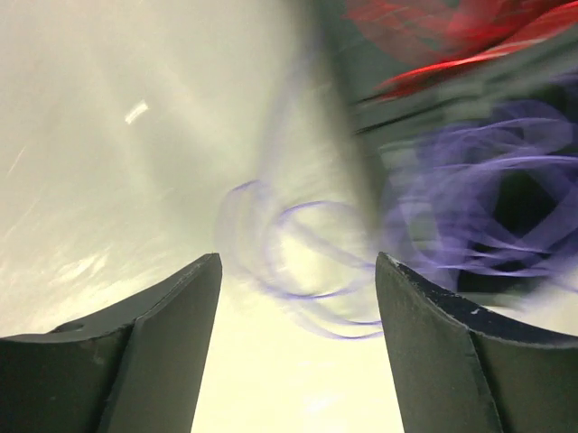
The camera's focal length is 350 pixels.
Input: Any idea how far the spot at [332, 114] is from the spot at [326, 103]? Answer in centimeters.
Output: 0.8
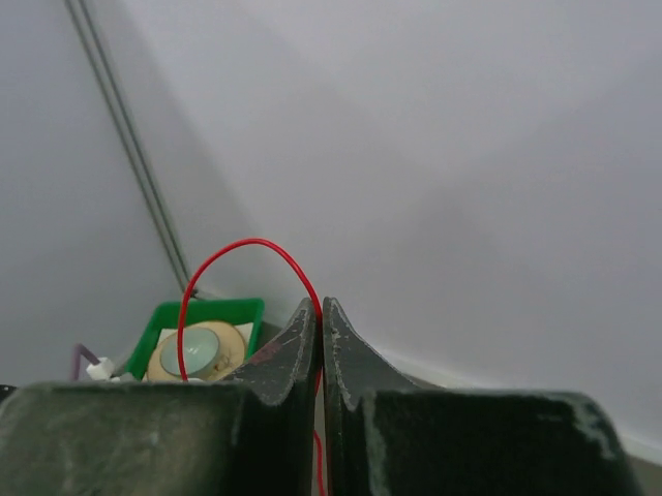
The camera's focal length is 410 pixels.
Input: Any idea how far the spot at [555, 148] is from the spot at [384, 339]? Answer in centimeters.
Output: 48.2
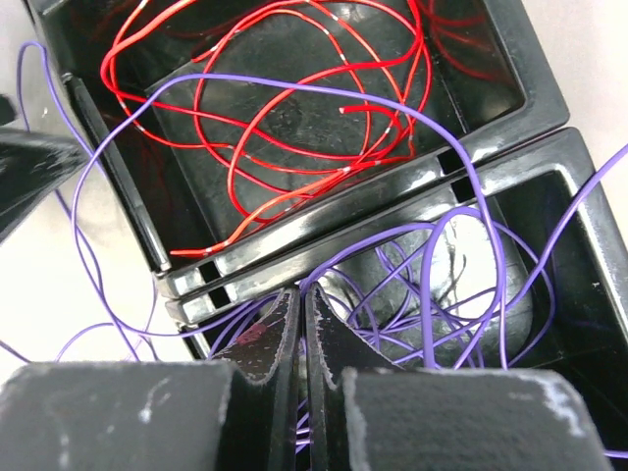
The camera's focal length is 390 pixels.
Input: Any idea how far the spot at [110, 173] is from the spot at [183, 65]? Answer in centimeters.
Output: 7.1
